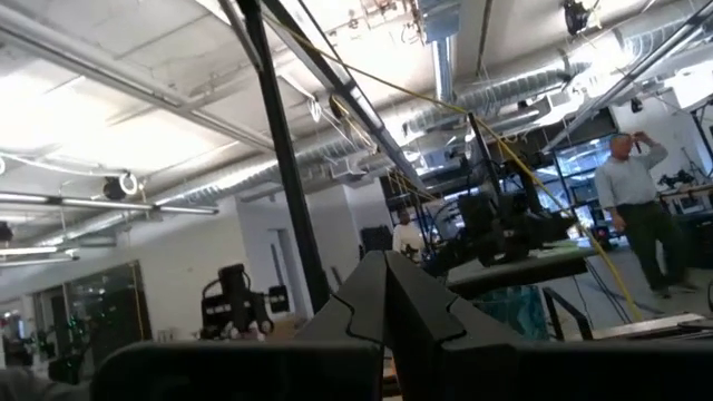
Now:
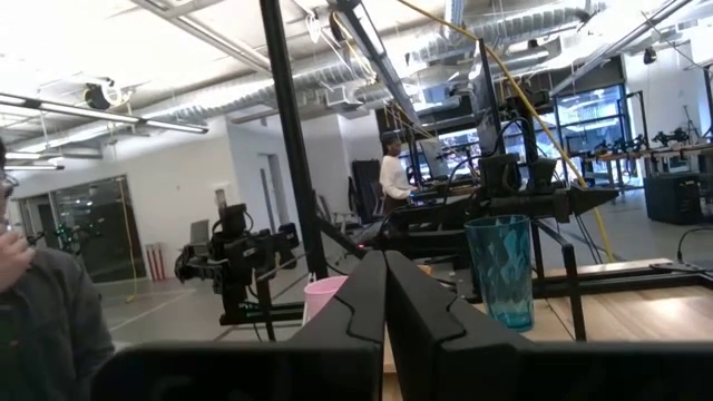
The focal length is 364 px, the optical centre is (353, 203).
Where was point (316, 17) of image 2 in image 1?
[317, 99]
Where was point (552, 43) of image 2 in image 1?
[540, 103]
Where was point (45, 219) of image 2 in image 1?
[57, 312]
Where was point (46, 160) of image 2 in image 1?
[63, 252]
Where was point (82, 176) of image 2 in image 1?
[97, 265]
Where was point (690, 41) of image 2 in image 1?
[672, 89]
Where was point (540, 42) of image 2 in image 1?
[529, 103]
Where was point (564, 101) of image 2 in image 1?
[562, 153]
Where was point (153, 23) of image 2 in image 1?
[166, 121]
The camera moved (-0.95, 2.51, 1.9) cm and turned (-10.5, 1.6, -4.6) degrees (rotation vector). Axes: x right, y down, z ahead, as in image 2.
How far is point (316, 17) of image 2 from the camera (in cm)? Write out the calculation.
Match in image 1: (317, 99)
Lens distortion: small
Corrected for the turn = (317, 99) rotated by (10.5, -1.6, 4.6) degrees = (316, 18)
Shift in y = 18 - 17 = 1 px, too small to triangulate
Depth by eye: about 361.7 cm
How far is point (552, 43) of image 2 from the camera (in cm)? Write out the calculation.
Match in image 1: (540, 103)
Lens distortion: small
Corrected for the turn = (540, 103) rotated by (10.5, -1.6, 4.6) degrees = (550, 45)
Shift in x = 550 - 552 = -2 px, too small to triangulate
Depth by eye: about 472.9 cm
